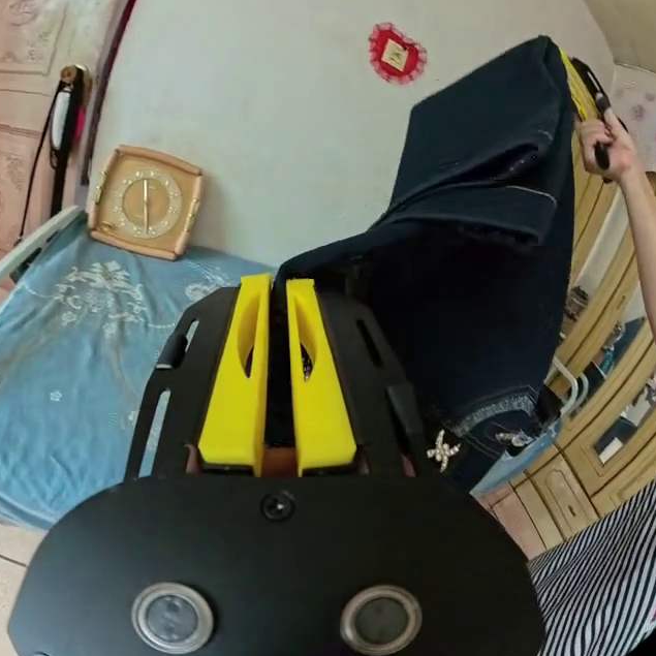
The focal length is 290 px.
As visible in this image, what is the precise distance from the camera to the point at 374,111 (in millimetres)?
1042

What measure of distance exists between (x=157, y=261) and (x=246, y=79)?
0.80 meters

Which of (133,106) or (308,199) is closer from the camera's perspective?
(133,106)

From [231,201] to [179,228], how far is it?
0.26m

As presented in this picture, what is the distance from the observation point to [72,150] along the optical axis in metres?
0.69

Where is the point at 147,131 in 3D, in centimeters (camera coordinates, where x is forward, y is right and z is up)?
(79.8, -67.4, 74.6)

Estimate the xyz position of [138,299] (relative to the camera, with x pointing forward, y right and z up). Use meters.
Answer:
(0.774, -0.583, 0.078)

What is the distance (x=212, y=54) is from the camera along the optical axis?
709mm

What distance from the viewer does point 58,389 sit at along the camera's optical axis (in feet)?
1.46

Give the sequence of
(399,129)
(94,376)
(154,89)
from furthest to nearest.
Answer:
(399,129), (154,89), (94,376)

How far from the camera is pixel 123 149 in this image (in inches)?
30.30

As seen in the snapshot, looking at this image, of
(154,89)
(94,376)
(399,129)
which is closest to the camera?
(94,376)

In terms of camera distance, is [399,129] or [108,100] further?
[399,129]

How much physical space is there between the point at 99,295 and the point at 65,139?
671mm

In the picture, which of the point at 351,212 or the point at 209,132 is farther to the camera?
the point at 351,212

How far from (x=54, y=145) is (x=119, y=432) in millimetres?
1077

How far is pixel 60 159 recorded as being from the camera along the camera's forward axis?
2.155 ft

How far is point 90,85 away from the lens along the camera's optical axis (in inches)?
22.83

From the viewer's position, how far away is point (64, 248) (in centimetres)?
70.8

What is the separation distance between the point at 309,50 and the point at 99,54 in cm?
84.2

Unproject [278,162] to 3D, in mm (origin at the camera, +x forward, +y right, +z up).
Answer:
(1063, -188, 680)

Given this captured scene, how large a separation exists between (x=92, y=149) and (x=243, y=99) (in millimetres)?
650

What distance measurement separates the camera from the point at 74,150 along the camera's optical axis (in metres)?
0.69
